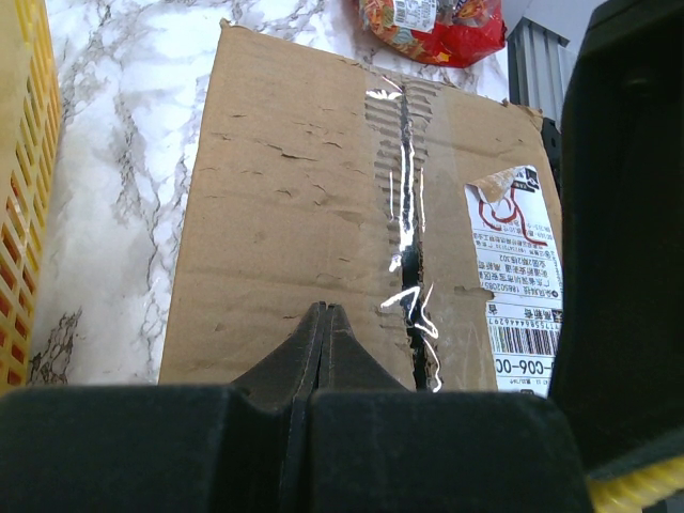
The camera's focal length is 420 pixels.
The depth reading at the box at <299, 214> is 6.6 inches.
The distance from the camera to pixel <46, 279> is 11.6 inches.
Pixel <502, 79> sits 23.3 inches from the camera.
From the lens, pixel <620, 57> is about 2.8 inches away.
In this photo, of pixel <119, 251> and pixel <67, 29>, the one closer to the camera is pixel <119, 251>.
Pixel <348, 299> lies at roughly 6.3 inches from the camera.
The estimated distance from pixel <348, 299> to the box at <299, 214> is 1.5 inches.
